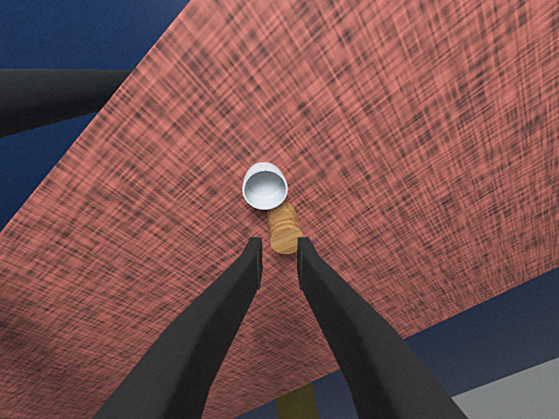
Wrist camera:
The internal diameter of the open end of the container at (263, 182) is 2.0 in.
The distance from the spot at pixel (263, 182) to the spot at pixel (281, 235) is 2.9 in.
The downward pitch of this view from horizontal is 57 deg.
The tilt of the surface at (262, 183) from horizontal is 0 deg.
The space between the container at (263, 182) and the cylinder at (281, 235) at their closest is 0.5 in.
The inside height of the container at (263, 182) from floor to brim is 1.0 in.
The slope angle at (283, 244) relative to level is 0 deg.
